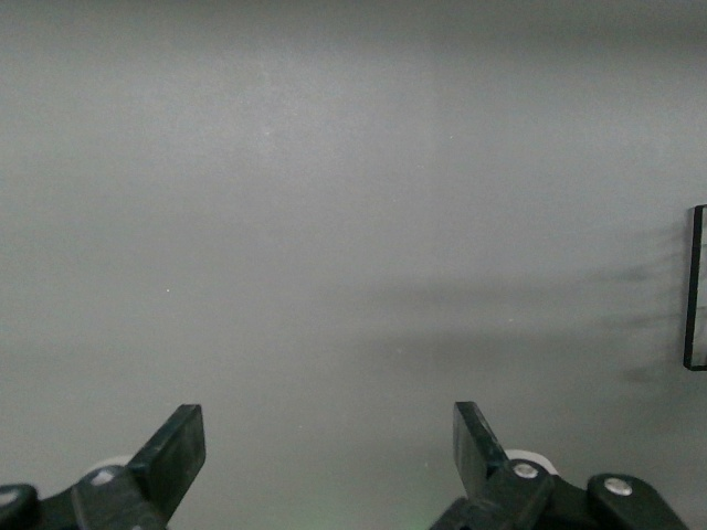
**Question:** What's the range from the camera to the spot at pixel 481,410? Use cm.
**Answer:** ~60.6 cm.

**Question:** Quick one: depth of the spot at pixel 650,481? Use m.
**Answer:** ~0.623 m.

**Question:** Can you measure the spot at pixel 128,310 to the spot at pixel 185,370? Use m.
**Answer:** ~0.113 m.

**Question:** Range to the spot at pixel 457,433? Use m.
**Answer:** ~0.146 m.

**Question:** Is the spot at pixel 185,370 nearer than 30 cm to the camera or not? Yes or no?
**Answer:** No.

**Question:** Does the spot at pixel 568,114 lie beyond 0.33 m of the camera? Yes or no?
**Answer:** Yes.

